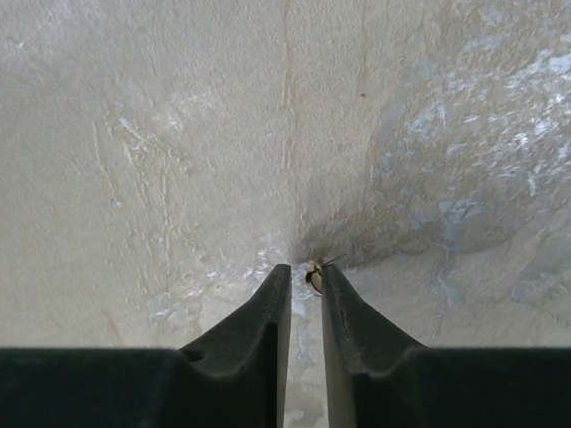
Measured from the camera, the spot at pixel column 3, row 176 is 16.6cm away.
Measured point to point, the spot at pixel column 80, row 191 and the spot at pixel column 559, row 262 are 16.8cm apart.
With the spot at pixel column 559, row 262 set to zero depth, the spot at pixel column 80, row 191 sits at 2.4cm.
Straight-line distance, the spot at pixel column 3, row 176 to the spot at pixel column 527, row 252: 18.7cm.
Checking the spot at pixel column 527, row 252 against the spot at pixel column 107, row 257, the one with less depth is the spot at pixel column 527, row 252.
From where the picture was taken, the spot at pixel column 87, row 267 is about 17.7cm away.
